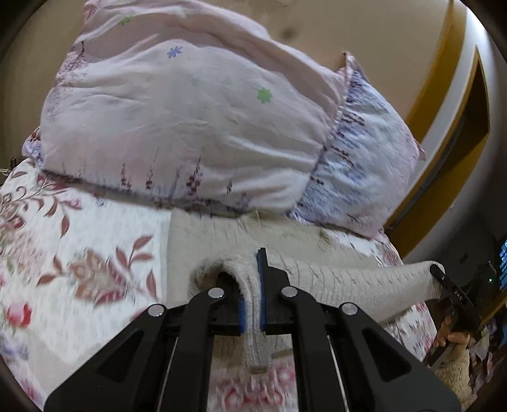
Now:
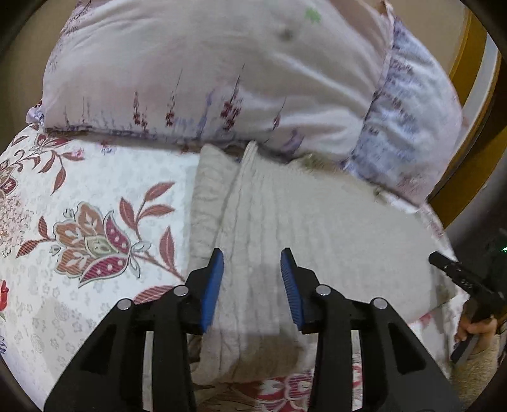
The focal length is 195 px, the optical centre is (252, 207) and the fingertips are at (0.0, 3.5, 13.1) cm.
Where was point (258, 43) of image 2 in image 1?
[216, 129]
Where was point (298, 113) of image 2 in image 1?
[247, 180]
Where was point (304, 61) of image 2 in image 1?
[253, 140]
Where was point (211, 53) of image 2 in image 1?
[180, 138]
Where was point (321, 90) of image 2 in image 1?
[267, 159]
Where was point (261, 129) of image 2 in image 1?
[217, 193]
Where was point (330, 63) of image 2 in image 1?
[276, 136]
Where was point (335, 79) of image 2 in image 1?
[280, 148]
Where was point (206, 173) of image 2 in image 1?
[176, 232]
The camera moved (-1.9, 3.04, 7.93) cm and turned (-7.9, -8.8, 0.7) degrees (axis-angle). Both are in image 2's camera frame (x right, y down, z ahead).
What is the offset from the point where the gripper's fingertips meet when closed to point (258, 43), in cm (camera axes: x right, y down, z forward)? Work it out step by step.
Match in image 1: (216, 129)
Lens distortion: too large to triangulate
Depth ≈ 14.1 cm
Right of the camera ≈ 0.6 cm
Down from the camera ≈ -16.1 cm
Offset = (right, down, depth) − fingertips = (0.6, -16.1, 14.1) − (0.0, 3.5, 13.1) = (0.6, -19.6, 1.0) cm
Between the fingers? no
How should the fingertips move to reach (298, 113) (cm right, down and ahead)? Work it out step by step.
Match in image 1: (247, 180)
Lens distortion: too large to triangulate
Depth ≈ 21.4 cm
Right of the camera ≈ 5.7 cm
Down from the camera ≈ -11.5 cm
Offset = (right, down, depth) − fingertips = (5.7, -11.5, 21.4) − (0.0, 3.5, 13.1) = (5.7, -15.0, 8.3) cm
Between the fingers? no
